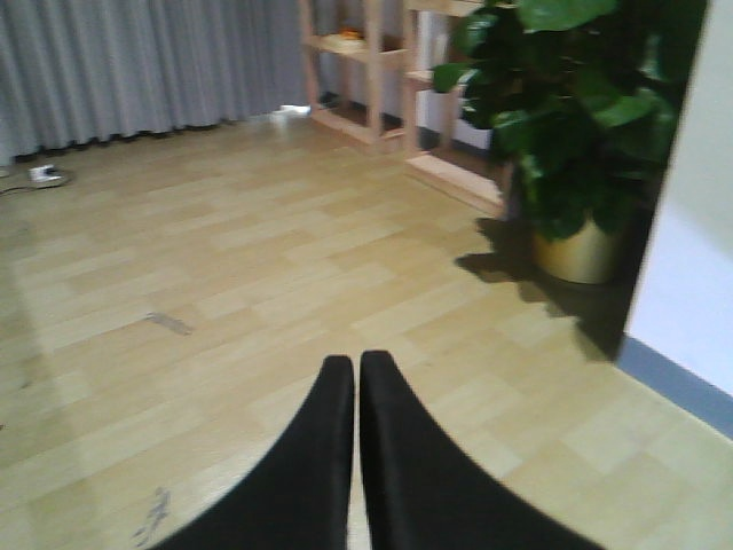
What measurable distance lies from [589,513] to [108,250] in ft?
5.763

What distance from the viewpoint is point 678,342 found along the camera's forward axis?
1376 millimetres

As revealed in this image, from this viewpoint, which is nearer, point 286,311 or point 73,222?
point 286,311

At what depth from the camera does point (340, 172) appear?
2534mm

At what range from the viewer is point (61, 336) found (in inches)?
65.28

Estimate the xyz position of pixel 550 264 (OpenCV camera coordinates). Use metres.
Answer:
(0.587, 0.038, 1.708)

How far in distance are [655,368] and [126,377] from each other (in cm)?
136.2

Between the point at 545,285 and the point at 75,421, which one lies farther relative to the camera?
the point at 545,285

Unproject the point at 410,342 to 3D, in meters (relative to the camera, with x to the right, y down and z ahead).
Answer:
(0.145, 0.234, 1.464)

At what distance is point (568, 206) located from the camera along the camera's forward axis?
4.681ft

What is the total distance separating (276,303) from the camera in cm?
164.2

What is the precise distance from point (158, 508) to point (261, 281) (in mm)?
734

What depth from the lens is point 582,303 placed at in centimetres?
160.6

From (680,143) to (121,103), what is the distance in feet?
8.885

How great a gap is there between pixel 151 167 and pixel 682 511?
2.343 m

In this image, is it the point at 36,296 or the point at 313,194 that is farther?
the point at 313,194

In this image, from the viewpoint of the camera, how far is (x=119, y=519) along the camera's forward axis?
1.138 metres

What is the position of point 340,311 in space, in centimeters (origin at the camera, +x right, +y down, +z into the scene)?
(-3.8, 16.8, 159.5)

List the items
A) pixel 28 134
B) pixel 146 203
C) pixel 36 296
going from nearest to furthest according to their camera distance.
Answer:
pixel 36 296
pixel 146 203
pixel 28 134

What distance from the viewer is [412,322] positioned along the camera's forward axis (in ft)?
5.051

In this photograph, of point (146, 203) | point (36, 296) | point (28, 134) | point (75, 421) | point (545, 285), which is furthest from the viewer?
point (28, 134)

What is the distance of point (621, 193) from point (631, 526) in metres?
0.876

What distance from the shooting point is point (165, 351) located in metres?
1.460
